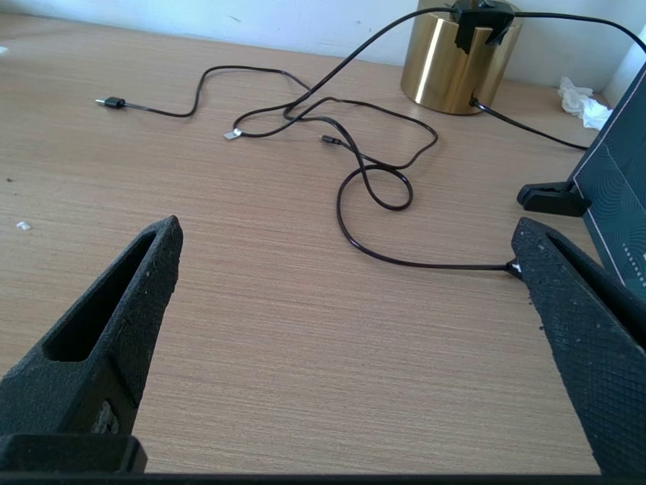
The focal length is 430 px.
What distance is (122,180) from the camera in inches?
15.45

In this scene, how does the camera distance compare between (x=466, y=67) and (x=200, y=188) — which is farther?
(x=466, y=67)

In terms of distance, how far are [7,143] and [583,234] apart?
0.556 m

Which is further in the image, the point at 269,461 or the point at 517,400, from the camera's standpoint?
the point at 517,400

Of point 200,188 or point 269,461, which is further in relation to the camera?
point 200,188

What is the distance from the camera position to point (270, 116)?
0.488 metres

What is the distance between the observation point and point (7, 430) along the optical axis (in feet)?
0.201

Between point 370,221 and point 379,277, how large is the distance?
0.062 m

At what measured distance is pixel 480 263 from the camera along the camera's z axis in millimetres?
374

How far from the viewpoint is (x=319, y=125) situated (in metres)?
0.485

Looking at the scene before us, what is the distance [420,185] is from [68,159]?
0.336 m

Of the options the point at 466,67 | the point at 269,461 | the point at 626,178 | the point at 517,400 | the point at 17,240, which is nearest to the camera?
the point at 269,461

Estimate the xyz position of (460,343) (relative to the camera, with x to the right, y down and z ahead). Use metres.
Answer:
(0.100, 0.073, 0.318)

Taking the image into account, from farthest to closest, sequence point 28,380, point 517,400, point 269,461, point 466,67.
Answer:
1. point 466,67
2. point 517,400
3. point 269,461
4. point 28,380

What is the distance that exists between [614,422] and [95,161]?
17.16 inches

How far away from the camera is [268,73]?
551mm

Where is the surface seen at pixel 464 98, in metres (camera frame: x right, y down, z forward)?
(0.165, -0.167, 0.509)

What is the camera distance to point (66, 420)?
6.3cm

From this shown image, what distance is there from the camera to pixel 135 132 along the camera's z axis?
0.442m

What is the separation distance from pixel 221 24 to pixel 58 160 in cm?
30.2

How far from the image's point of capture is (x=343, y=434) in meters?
0.264

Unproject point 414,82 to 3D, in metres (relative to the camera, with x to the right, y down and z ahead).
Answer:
(0.110, -0.191, 0.525)

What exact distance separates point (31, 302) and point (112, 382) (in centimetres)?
27.9
